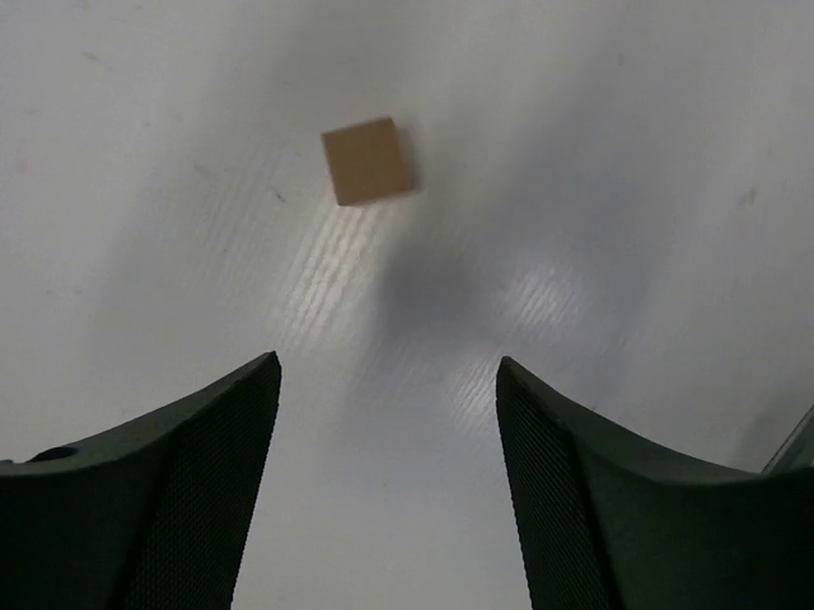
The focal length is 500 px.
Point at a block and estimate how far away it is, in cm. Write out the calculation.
Pixel: (369, 165)
Edge pixels: (358, 125), (377, 198)
Size in pixels = √((377 − 358)² + (198 − 125)²) = 75 px
Actual size ≈ 2.9 cm
Depth = focal length × actual size / size in pixels = 500 × 2.9 / 75 = 19.3 cm
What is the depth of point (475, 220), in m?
0.227
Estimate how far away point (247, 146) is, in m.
0.228
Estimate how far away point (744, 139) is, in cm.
21.1
